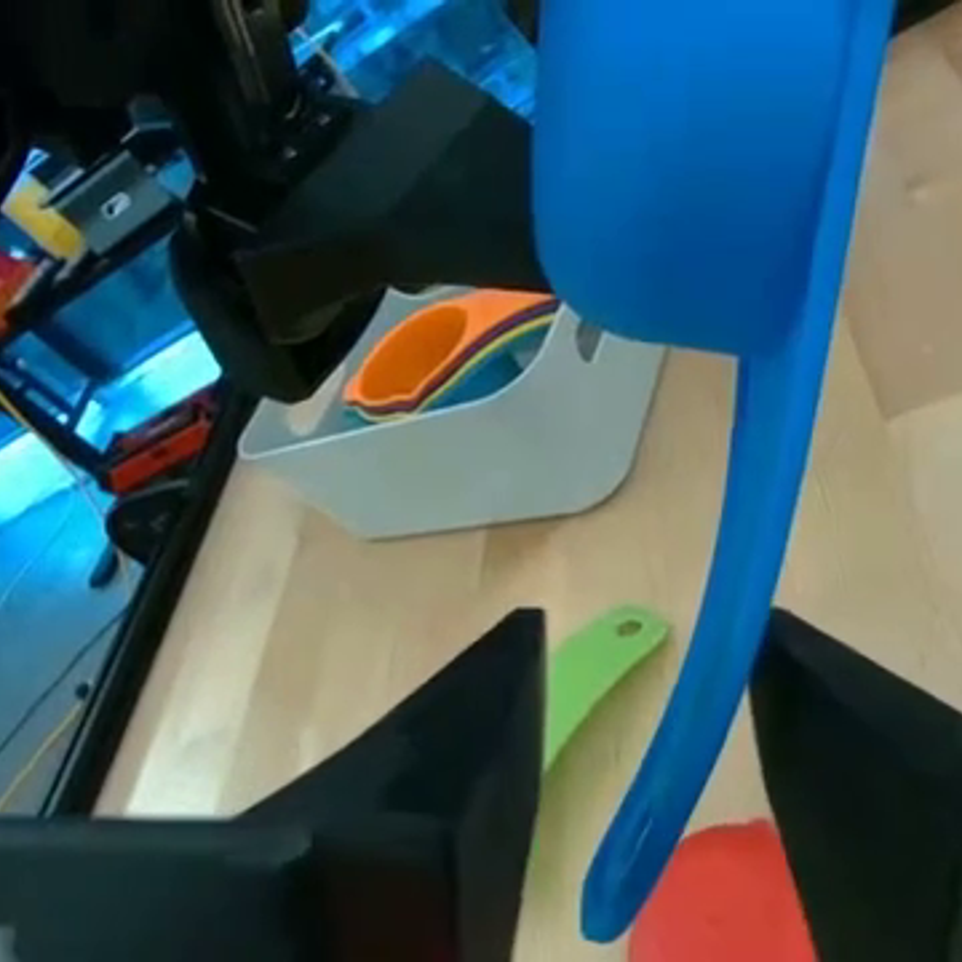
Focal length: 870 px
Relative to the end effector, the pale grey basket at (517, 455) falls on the left.
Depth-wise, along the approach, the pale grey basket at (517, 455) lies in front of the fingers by 0.25 meters.
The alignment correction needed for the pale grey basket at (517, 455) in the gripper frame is 0.03 meters to the left and 0.05 meters down.
